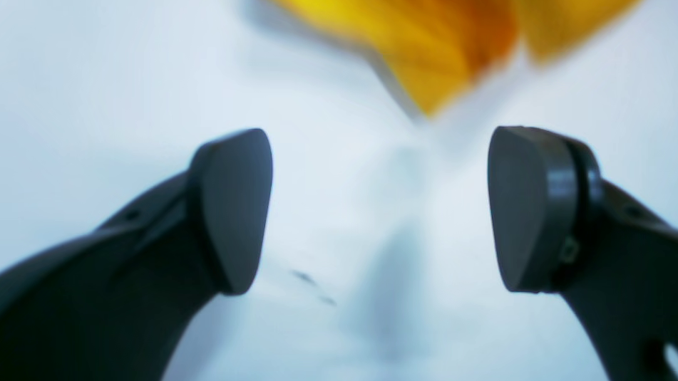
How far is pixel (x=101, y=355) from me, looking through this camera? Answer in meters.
approx. 0.067 meters
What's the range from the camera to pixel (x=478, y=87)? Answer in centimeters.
approx. 15.8 centimeters
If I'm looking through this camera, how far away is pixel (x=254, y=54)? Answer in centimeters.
approx. 19.1 centimeters
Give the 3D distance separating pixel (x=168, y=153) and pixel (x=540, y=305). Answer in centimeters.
approx. 20.2 centimeters
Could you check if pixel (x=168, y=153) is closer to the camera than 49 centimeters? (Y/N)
Y
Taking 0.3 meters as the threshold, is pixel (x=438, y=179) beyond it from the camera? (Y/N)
N
